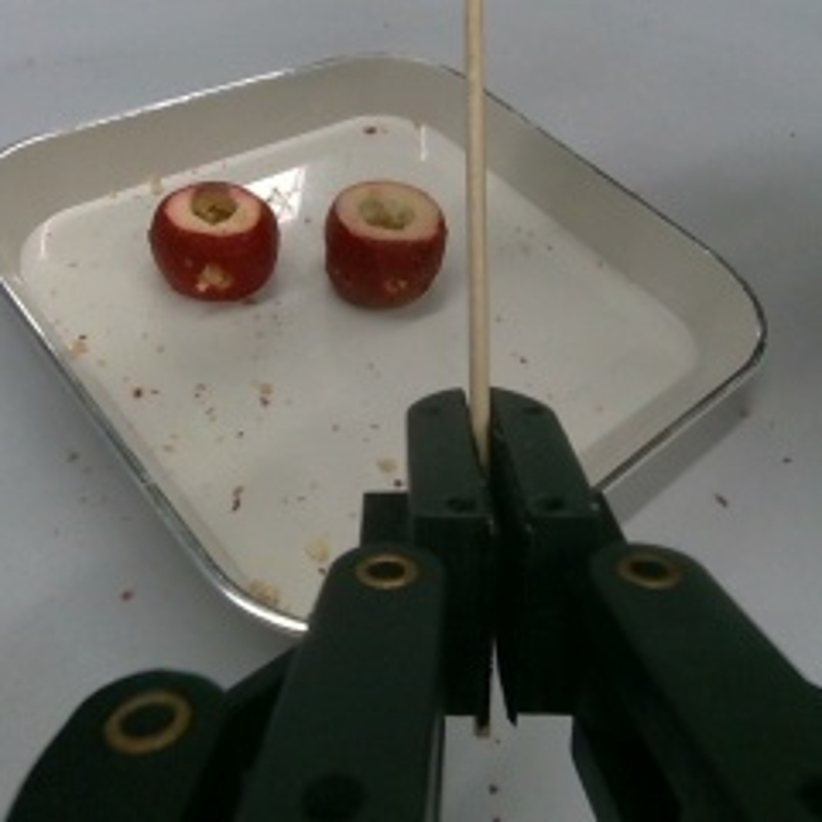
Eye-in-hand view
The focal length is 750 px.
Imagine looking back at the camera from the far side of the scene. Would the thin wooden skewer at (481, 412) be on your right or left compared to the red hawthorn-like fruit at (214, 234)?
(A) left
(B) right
A
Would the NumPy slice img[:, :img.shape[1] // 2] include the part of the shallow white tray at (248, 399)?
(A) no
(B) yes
B
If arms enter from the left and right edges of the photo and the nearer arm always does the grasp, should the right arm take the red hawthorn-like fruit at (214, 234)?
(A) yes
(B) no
B
